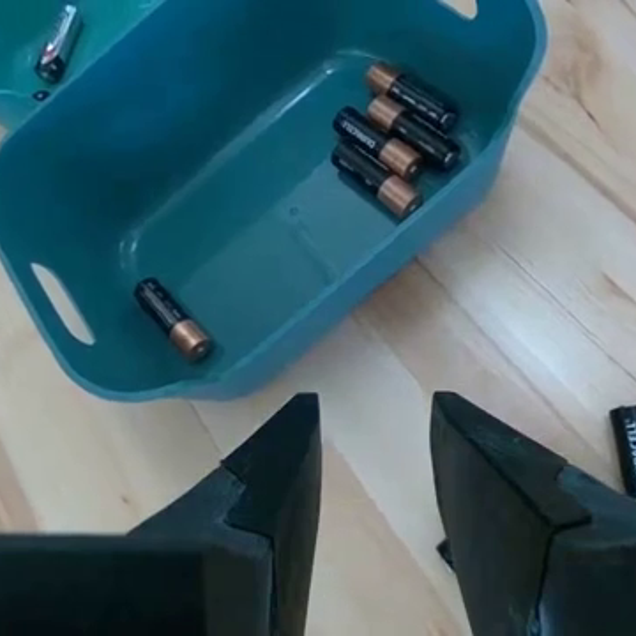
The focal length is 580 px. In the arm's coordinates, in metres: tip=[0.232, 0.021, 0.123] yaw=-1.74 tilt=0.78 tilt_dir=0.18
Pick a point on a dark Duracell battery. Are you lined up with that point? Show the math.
Dark Duracell battery: pixel (633, 417)
Spot straight below the gripper: (448, 483)
Error right in the image: about 0.066 m
Error up in the image: about 0.020 m
Image right, in the arm's axes = (cos(yaw), sin(yaw)) = (cos(-1.74), sin(-1.74)) = (-0.168, -0.986)
Image up, in the arm's axes = (-sin(yaw), cos(yaw)) = (0.986, -0.168)
Move = error right * image right + error up * image up = 0.066 * (-0.168, -0.986) + 0.020 * (0.986, -0.168) = (0.009, -0.068) m
Target = tip + move = (0.232, 0.021) + (0.009, -0.068) = (0.241, -0.047) m
Length of the move = sqrt(0.009^2 + (-0.068)^2) = 0.069 m
Lined up (within 0.02 m)? 0.069 >= 0.02, so no
